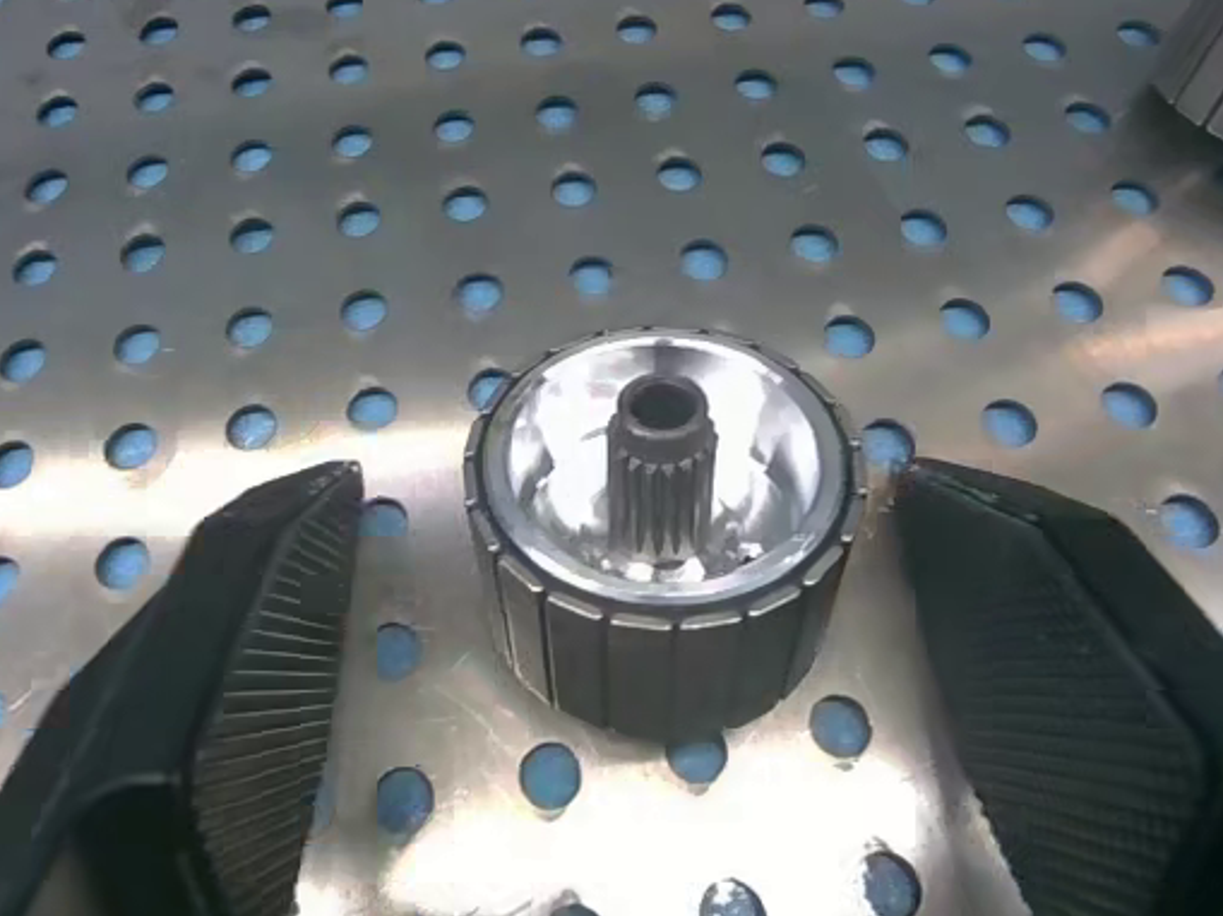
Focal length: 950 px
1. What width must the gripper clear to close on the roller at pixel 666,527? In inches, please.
The physical width of the roller at pixel 666,527 comes out to 1.5 in.
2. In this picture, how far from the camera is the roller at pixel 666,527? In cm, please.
The roller at pixel 666,527 appears at a camera distance of 8.8 cm.
